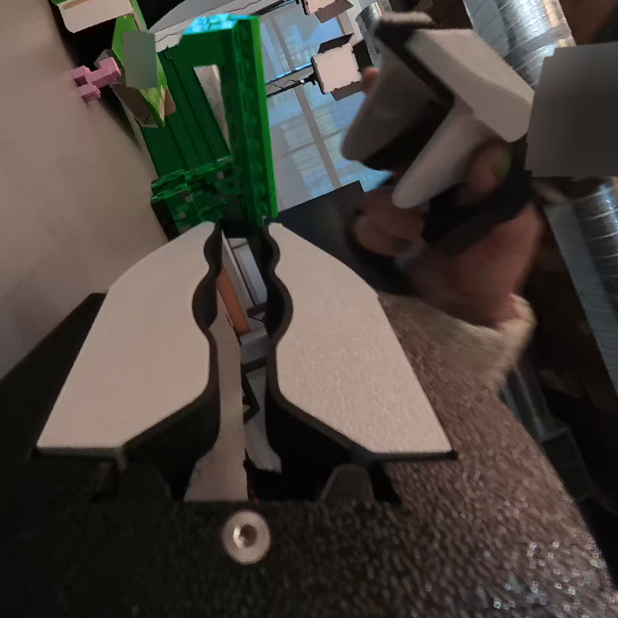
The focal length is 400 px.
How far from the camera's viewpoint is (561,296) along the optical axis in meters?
3.897

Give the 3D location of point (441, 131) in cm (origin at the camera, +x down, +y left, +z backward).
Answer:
(-6.7, -4.7, -15.3)

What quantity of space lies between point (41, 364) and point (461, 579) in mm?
72

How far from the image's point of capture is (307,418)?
72 mm

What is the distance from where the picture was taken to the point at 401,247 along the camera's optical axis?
219mm

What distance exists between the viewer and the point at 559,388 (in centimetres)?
445.1

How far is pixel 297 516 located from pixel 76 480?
0.105 ft

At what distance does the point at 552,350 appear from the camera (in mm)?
4347

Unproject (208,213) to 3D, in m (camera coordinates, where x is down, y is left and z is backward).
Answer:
(-0.130, 0.139, -0.512)

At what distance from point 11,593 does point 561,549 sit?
67 mm

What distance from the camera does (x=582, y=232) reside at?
2670 millimetres

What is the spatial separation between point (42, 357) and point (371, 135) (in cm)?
16.4

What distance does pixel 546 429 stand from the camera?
434.1 cm

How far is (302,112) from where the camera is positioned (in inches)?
166.61

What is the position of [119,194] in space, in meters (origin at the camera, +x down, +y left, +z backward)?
(-0.099, 0.164, -0.314)

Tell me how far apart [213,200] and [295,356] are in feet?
1.533

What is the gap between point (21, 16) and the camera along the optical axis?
22.1 centimetres
